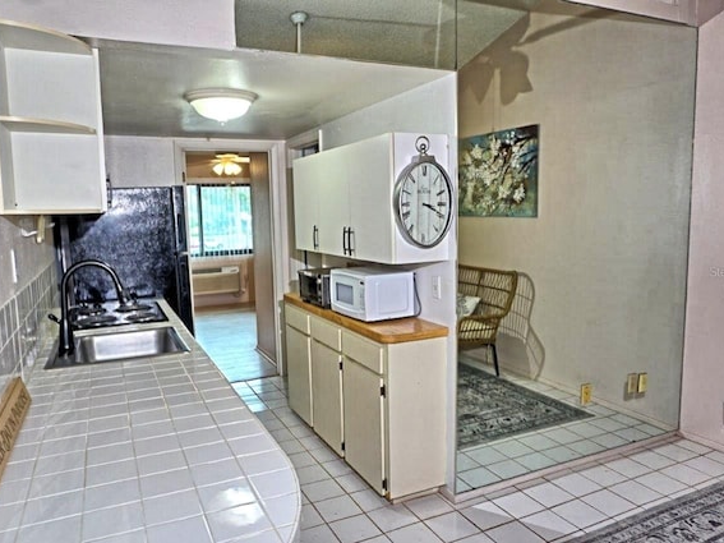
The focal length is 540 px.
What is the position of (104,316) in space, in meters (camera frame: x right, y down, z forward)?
(-1.45, 0.25, 3.03)

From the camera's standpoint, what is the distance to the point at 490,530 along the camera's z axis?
8.08 ft

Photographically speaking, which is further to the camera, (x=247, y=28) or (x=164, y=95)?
(x=164, y=95)

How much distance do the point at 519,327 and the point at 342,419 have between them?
168 centimetres

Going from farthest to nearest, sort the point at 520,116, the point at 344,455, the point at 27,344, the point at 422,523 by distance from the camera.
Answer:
1. the point at 520,116
2. the point at 344,455
3. the point at 422,523
4. the point at 27,344

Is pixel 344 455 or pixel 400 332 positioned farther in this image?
pixel 344 455

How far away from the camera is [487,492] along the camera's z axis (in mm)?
2802

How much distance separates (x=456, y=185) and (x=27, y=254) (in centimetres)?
195

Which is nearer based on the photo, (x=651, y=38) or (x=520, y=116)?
(x=651, y=38)

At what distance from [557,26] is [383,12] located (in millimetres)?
1635

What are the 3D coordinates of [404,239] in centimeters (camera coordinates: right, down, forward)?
(21, -16, 264)

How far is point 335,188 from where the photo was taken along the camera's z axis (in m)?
3.14

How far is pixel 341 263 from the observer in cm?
394

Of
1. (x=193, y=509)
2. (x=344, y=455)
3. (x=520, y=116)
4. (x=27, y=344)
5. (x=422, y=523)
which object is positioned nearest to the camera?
(x=193, y=509)

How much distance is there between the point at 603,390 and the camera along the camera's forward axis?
3713mm

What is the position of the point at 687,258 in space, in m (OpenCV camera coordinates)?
(1.97, -0.08, 3.28)

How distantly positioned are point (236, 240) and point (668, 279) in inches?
254

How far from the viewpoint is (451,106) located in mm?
2631

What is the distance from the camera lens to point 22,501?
1.14m

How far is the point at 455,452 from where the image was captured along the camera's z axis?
275cm

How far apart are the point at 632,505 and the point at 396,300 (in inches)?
60.2

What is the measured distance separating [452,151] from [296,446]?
80.2 inches

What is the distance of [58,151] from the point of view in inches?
73.0
